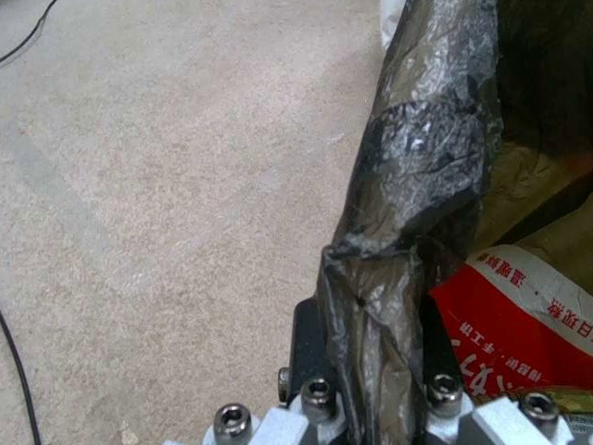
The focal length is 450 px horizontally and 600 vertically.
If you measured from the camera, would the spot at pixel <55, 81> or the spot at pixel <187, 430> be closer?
The spot at pixel <187, 430>.
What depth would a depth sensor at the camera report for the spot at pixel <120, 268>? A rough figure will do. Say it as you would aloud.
Sixty-eight centimetres.
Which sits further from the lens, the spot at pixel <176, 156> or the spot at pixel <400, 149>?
The spot at pixel <176, 156>.
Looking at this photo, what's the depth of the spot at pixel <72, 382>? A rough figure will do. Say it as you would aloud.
Fifty-six centimetres.
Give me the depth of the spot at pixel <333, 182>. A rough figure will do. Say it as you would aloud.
Seventy-five centimetres.
